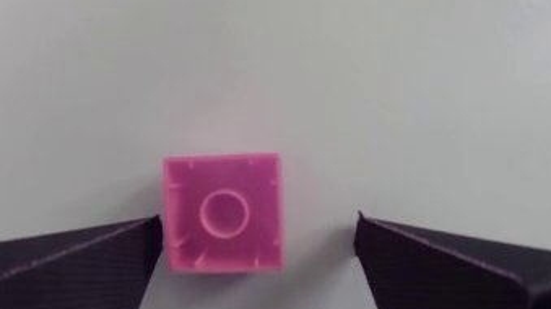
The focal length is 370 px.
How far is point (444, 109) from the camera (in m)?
0.118
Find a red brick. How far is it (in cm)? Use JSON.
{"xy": [225, 210], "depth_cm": 9.6}
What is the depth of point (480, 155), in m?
0.116
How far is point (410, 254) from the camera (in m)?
0.074
